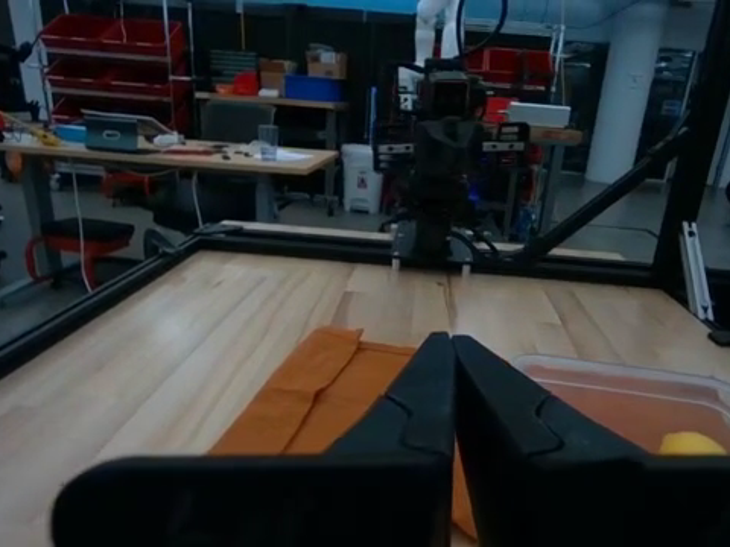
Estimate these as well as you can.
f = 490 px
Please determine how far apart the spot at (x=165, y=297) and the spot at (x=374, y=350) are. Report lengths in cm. Taking depth into account, the spot at (x=165, y=297) and the spot at (x=374, y=350) are 28.4cm apart.
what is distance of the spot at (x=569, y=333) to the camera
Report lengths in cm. The z-distance from the camera to the spot at (x=569, y=333) is 56.2cm.
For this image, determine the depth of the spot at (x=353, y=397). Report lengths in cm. From where the picture was taken, the spot at (x=353, y=397) is about 42.3cm away.
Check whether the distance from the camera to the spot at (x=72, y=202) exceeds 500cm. No.
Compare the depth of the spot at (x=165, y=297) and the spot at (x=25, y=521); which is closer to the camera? Depth-wise, of the spot at (x=165, y=297) and the spot at (x=25, y=521), the nearer is the spot at (x=25, y=521).
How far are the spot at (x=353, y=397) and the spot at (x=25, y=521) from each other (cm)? Going straight from the spot at (x=353, y=397) to the spot at (x=25, y=521) covers 22.8cm.
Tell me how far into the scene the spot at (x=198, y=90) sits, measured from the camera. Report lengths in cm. The distance between the camera and the spot at (x=198, y=90) comes out to 419.7cm.
